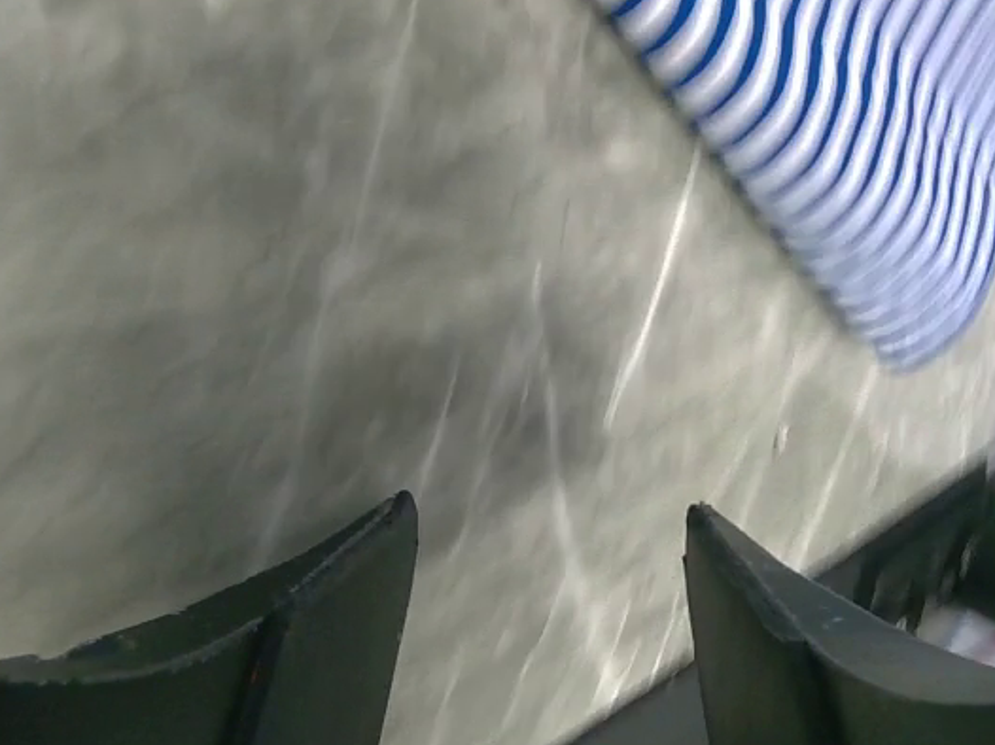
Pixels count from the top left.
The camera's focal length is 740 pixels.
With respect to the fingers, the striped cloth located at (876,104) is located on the right.
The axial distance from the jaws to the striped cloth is 10 centimeters.
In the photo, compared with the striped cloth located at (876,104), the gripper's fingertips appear lower.
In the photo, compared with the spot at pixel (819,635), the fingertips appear higher.
